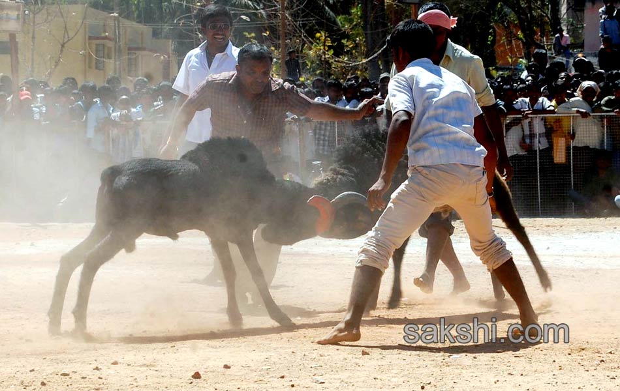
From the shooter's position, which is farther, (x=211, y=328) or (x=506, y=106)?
(x=506, y=106)

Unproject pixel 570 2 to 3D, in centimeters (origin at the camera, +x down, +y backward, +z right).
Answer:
(-574, -2575, 776)

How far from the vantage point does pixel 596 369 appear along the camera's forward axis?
454cm

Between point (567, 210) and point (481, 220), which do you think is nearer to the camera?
point (481, 220)

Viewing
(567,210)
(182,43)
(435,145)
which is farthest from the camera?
(182,43)

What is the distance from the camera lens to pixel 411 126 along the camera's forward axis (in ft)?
17.2

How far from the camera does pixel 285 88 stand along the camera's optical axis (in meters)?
7.12

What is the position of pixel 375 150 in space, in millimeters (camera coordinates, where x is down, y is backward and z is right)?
(-369, -7047, 534)

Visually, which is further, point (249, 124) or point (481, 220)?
point (249, 124)

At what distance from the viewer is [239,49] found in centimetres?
743

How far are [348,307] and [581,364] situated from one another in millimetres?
1373

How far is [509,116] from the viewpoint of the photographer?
1220 centimetres

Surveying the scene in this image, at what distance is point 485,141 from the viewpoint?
6023mm

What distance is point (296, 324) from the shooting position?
6.36 metres

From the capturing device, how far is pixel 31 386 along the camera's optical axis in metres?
4.28

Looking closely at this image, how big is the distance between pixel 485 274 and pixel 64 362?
5070 mm

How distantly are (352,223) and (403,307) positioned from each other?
1062 millimetres

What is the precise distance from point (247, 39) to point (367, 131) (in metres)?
36.6

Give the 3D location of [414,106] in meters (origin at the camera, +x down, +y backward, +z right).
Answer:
(-0.54, -5.21, 0.63)

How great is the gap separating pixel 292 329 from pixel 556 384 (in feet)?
7.79

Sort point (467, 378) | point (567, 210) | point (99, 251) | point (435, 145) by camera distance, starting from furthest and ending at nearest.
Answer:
1. point (567, 210)
2. point (99, 251)
3. point (435, 145)
4. point (467, 378)

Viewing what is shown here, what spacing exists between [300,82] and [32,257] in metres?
7.99

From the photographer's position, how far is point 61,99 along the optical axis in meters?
15.5
